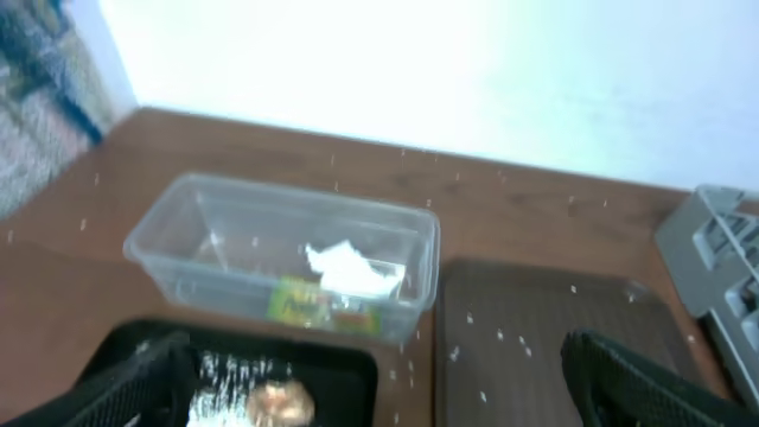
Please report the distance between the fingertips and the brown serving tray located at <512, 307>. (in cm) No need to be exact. Roughly 43 centimetres.
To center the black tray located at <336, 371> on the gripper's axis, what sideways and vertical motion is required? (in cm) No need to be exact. Left 5 centimetres / down 26 centimetres.
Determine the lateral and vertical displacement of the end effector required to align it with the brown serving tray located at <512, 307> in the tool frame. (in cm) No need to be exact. Right 16 centimetres / down 25 centimetres.
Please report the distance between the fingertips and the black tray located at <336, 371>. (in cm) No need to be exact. Roughly 35 centimetres.
